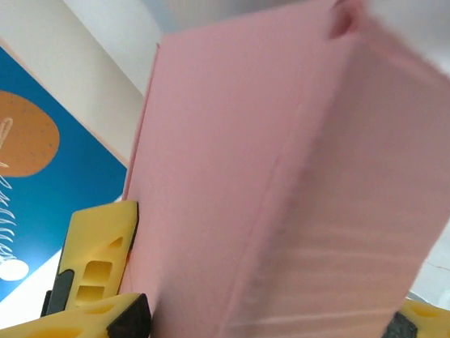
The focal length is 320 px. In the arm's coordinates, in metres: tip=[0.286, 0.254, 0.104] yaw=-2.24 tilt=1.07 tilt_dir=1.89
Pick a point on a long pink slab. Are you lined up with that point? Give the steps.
Long pink slab: pixel (304, 161)
Going straight down, the gripper lands at: (447, 113)
Error right in the image: about -0.013 m
Error up in the image: about 0.055 m (measured in the arm's xy plane; from this camera angle, the point appears below the landing spot)
Image right, in the arm's axes = (cos(yaw), sin(yaw)) = (cos(-2.24), sin(-2.24)) = (-0.620, -0.784)
Image up, in the arm's axes = (-sin(yaw), cos(yaw)) = (0.784, -0.620)
Move = error right * image right + error up * image up = -0.013 * (-0.620, -0.784) + 0.055 * (0.784, -0.620) = (0.051, -0.024) m
Target = tip + move = (0.286, 0.254) + (0.051, -0.024) = (0.337, 0.230) m
Distance to move = sqrt(0.051^2 + (-0.024)^2) = 0.056 m
Lined up (within 0.02 m)? 0.056 >= 0.02, so no
